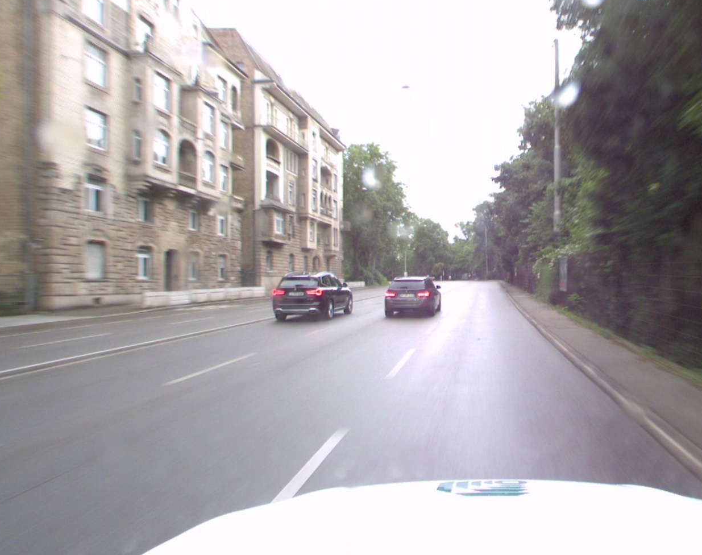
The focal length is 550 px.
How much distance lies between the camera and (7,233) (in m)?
29.6

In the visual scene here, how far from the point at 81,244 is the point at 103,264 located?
80.3 inches

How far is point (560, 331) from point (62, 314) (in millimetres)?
23990

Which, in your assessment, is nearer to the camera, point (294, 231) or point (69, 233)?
point (69, 233)

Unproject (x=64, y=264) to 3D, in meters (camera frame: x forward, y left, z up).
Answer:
(29.79, 12.87, 0.63)

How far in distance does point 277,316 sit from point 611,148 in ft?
44.5

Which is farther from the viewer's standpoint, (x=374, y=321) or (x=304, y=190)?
(x=304, y=190)

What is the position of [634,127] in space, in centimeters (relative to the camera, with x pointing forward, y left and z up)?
(743, -420, 221)

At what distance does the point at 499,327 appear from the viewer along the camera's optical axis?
15.0 meters

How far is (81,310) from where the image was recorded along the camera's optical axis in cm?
3074

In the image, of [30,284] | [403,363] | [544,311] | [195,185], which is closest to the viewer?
[403,363]

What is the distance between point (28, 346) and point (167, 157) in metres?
22.9

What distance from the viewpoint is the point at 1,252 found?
97.6 feet

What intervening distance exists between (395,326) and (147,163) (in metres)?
23.2

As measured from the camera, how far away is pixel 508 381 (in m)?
7.67

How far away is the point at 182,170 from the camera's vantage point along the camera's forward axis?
39.3 m

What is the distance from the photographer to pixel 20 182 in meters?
29.5

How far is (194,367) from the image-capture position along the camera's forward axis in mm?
10095

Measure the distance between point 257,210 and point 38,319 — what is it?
26626 mm

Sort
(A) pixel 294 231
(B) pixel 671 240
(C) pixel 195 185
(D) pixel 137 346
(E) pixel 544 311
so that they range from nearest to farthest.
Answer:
(B) pixel 671 240 → (D) pixel 137 346 → (E) pixel 544 311 → (C) pixel 195 185 → (A) pixel 294 231

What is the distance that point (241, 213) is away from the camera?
51.7m

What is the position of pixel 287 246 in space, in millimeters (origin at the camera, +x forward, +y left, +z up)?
(57121, 5515, 3012)

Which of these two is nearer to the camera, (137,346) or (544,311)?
(137,346)
